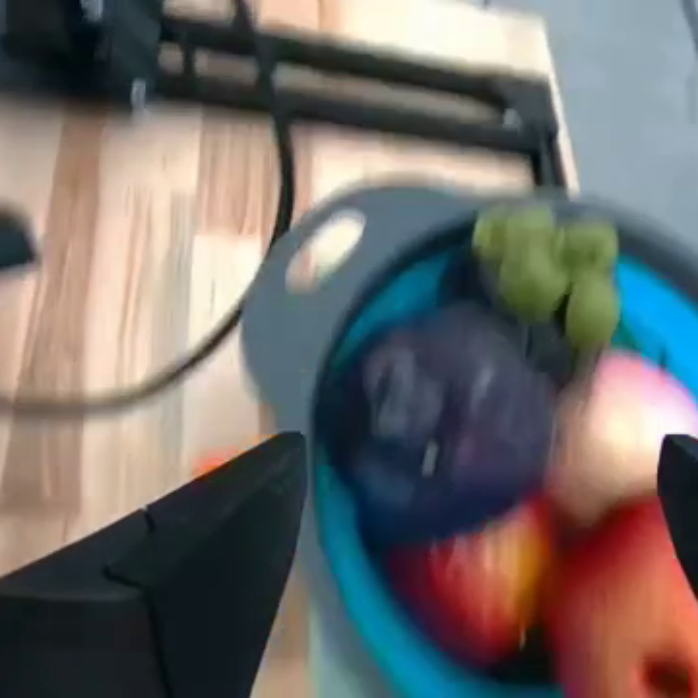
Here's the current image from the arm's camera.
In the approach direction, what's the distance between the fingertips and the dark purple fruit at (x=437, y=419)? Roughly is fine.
0.06 m
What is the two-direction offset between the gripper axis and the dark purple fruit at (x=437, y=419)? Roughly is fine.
left by 0.01 m, down by 0.02 m
